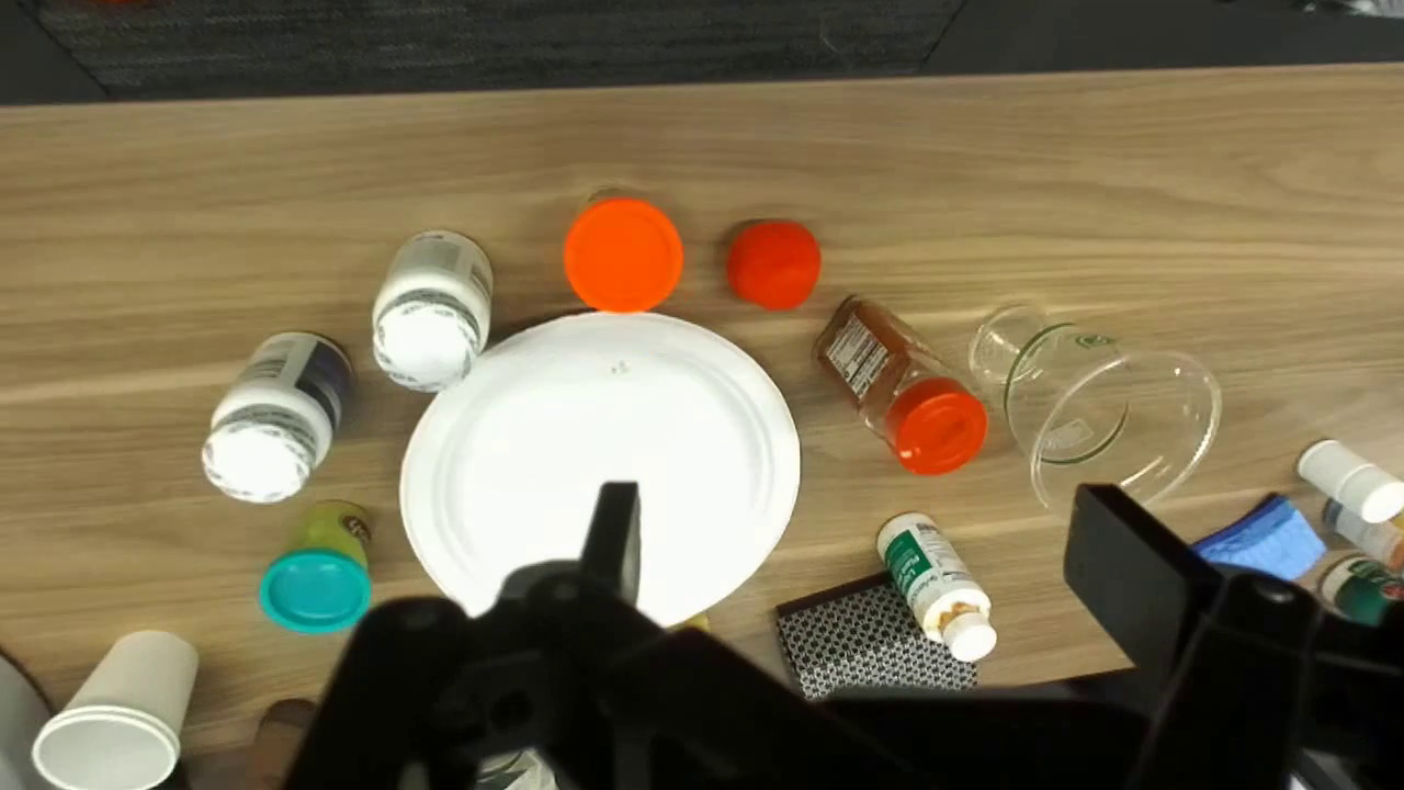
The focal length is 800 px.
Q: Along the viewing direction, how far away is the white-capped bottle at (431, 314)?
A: Approximately 310 mm
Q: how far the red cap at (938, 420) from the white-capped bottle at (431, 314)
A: Approximately 216 mm
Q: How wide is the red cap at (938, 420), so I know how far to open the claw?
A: Approximately 42 mm
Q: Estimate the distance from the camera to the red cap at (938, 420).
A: Approximately 353 mm
